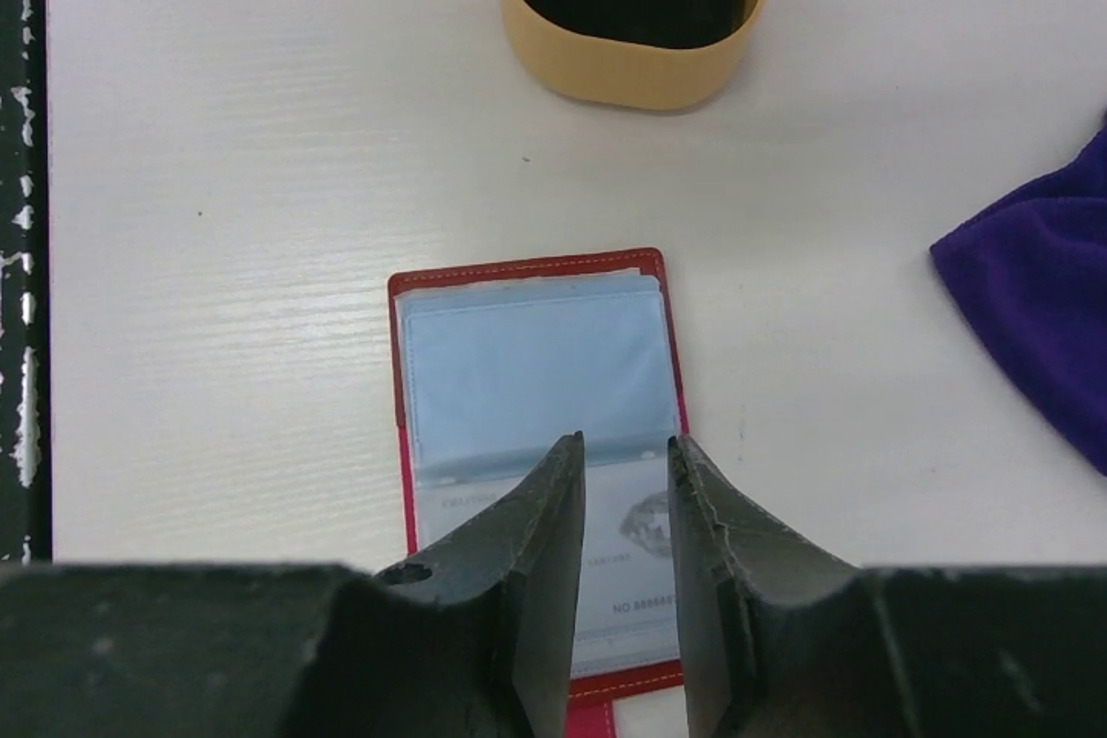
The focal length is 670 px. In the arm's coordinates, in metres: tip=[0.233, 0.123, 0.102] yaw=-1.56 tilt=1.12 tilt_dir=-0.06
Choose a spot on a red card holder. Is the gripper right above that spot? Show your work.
Red card holder: at (605, 688)
Going straight down, the gripper lands at: (586, 476)
Gap right in the picture ≈ 0.007 m
Gap up in the picture ≈ -0.070 m
Picture right, in the arm's axes = (cos(yaw), sin(yaw)) = (cos(-1.56), sin(-1.56)) = (0.011, -1.000)
Picture up, in the arm's axes = (-sin(yaw), cos(yaw)) = (1.000, 0.011)
Move = gap right × picture right + gap up × picture up = 0.007 × (0.011, -1.000) + (-0.070) × (1.000, 0.011) = (-0.070, -0.008) m
Goal = tip + move = (0.233, 0.123) + (-0.070, -0.008) = (0.163, 0.115) m
Distance to move = √((-0.070)² + (-0.008)²) = 0.070 m
Lined up (within 0.02 m)? 0.070 ≥ 0.02, so no
